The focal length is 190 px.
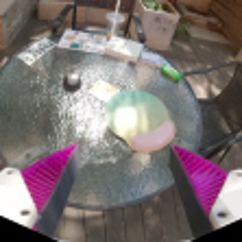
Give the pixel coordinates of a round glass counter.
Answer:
(44,129)

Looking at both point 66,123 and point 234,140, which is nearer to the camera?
point 66,123

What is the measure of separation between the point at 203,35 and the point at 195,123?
8.998 feet

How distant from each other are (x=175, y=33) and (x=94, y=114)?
8.201ft

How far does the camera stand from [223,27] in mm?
2904

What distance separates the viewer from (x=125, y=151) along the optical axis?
551 millimetres

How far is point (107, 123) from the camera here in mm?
592

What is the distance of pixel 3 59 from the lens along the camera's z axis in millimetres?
1576

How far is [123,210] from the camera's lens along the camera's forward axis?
1.077 m

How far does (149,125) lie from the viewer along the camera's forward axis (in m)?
0.614

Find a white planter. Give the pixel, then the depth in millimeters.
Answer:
(160, 25), 1883 millimeters

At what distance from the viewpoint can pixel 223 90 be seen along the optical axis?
3.942 ft

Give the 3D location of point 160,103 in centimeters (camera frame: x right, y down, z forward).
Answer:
(14.1, -6.0, 67.5)

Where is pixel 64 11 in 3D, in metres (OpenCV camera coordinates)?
(-0.406, -0.737, 1.128)

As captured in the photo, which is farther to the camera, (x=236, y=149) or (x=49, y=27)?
(x=49, y=27)

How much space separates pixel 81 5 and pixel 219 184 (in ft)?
5.111

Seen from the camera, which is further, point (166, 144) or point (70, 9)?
point (70, 9)

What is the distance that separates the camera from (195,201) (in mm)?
92

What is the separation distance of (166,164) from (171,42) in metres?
2.240
